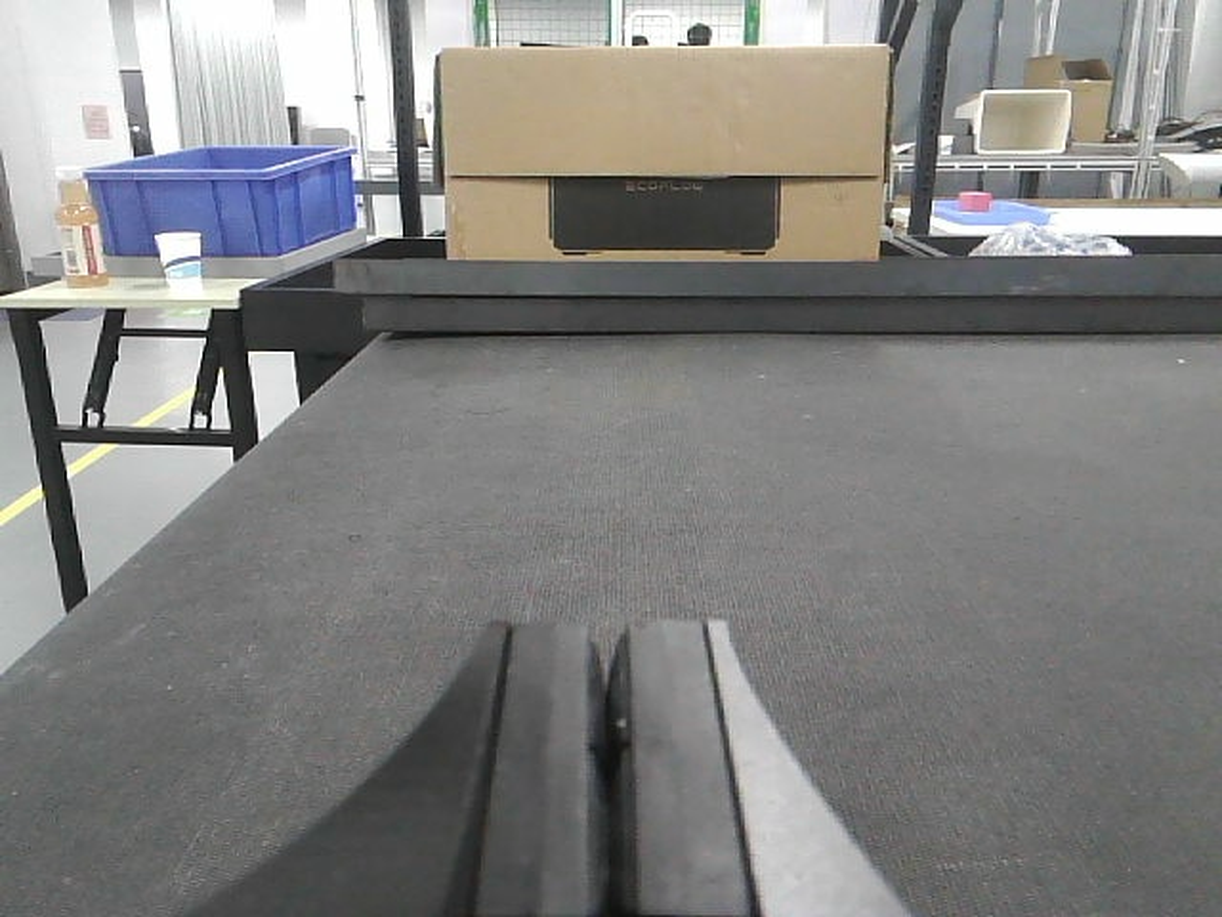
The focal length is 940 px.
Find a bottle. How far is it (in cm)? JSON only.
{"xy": [79, 226], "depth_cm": 152.5}
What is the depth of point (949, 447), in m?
0.647
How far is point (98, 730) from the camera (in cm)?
37.4
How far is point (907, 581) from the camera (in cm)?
46.8
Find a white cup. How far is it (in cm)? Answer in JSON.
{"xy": [178, 258], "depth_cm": 151.0}
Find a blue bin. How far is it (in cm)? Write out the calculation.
Location: (214, 197)
Edges: (95, 209), (353, 197)
Size in the image = √((353 - 95)² + (209 - 197)²) = 258 px
Physical size ≈ 44.9 cm
Distance from the camera = focal length · physical size / size in the image = 940 · 44.9 / 258 = 163.6 cm
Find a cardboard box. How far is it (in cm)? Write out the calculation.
Location: (663, 153)
Edges: (442, 153), (884, 153)
Size in the image = 884 - 442 = 442 px
Physical size ≈ 46.5 cm
Distance from the camera = focal length · physical size / size in the image = 940 · 46.5 / 442 = 98.9 cm
